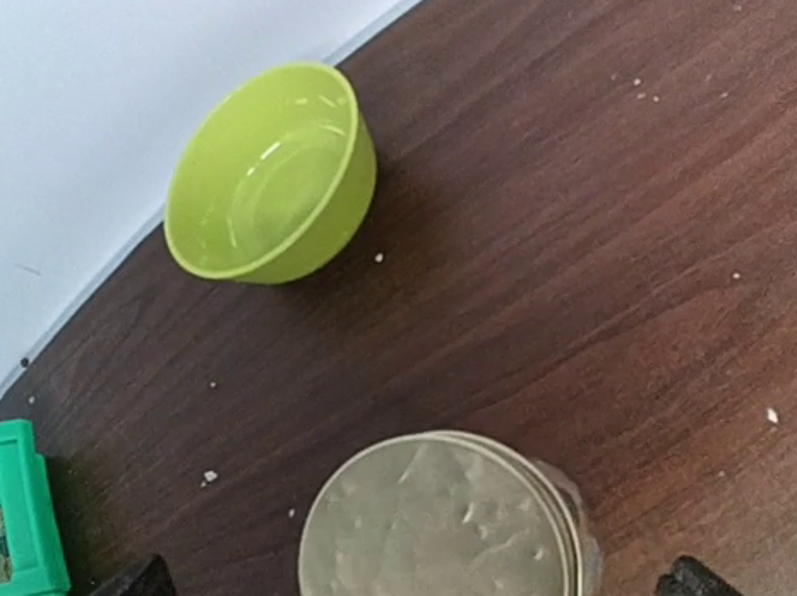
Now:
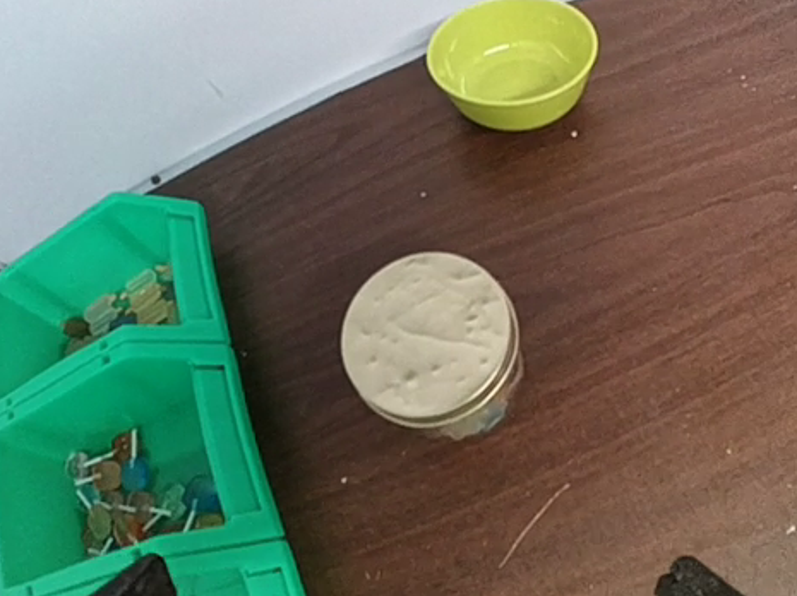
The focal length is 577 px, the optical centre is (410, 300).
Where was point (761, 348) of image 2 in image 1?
hidden
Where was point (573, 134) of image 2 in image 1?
[377, 258]
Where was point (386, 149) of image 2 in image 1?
[179, 320]
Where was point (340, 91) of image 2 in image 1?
[143, 238]
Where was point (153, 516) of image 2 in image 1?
out of view
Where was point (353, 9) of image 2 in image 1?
[113, 145]
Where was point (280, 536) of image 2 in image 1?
out of view
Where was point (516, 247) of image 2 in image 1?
[311, 457]
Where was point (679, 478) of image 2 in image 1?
out of view
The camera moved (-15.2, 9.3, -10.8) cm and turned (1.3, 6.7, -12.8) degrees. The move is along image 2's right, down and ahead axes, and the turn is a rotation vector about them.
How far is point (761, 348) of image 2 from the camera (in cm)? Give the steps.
Same point in image 1: hidden, so can't triangulate
Estimated depth ≈ 28.2 cm
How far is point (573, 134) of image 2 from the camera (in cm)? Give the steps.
Same point in image 1: (377, 258)
Lens distortion: too large to triangulate
Estimated depth ≈ 37.1 cm
